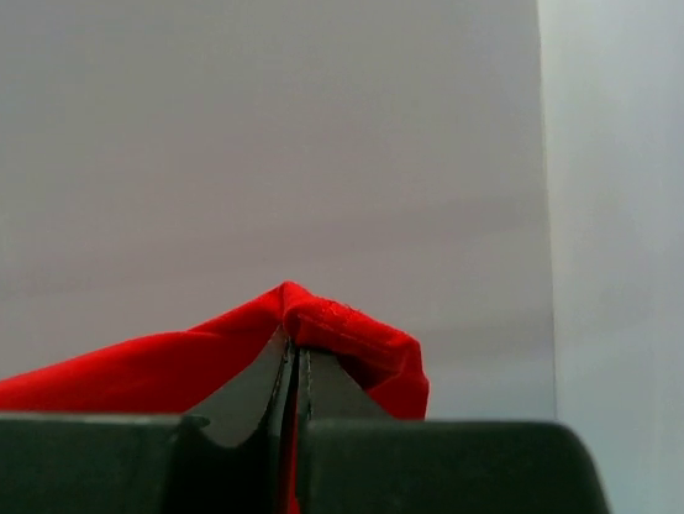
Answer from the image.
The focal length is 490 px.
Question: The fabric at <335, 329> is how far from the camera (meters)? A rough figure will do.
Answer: 0.12 meters or so.

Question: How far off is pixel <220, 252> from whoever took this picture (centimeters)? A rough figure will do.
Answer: Looks like 74 centimeters.

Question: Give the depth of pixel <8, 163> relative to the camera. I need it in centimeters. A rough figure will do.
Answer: It's roughly 71 centimeters from the lens.

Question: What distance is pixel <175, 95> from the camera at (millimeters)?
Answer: The camera is 696 millimeters from pixel <175, 95>.

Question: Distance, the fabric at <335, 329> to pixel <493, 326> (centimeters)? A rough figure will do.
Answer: About 68 centimeters.

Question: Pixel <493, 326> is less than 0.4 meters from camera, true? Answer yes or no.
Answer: No.

